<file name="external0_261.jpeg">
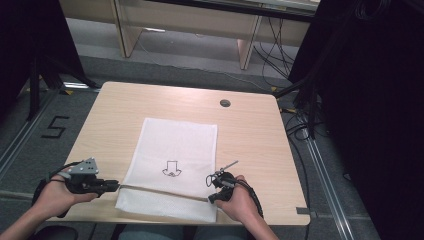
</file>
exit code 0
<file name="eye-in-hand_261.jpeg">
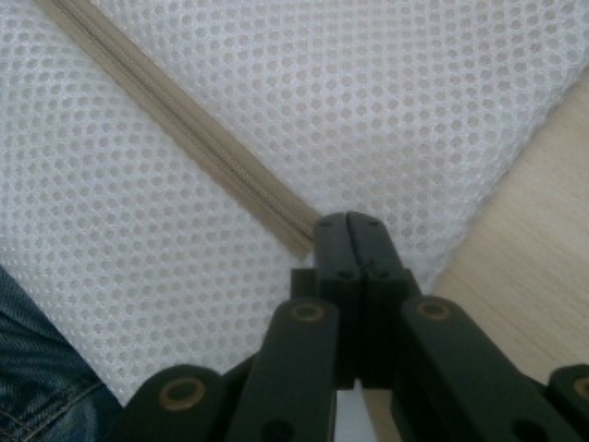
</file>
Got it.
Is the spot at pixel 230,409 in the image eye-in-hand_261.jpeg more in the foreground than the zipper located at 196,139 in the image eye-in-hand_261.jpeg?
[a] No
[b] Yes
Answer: b
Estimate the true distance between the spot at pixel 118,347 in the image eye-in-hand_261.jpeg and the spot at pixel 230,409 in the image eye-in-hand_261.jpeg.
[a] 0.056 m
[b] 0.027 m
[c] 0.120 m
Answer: a
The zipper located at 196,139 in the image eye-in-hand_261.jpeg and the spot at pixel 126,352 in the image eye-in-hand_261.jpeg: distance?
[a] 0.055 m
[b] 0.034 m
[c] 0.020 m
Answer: a
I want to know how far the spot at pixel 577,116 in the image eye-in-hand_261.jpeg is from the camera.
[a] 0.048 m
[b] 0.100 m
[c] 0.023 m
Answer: b
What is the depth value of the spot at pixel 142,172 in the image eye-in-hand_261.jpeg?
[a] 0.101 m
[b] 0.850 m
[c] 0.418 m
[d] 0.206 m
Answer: a
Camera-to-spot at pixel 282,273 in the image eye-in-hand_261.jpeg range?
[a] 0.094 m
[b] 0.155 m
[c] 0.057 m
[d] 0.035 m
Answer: a
